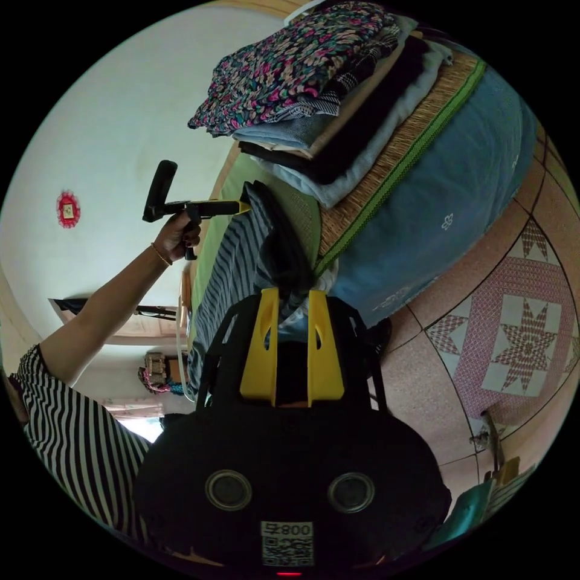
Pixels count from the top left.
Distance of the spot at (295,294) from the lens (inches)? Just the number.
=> 7.0
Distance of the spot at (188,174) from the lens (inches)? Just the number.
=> 26.8
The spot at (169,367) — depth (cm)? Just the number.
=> 203.5
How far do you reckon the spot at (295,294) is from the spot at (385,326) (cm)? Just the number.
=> 53.1
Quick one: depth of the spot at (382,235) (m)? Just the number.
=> 0.147
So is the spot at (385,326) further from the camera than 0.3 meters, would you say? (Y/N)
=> Y
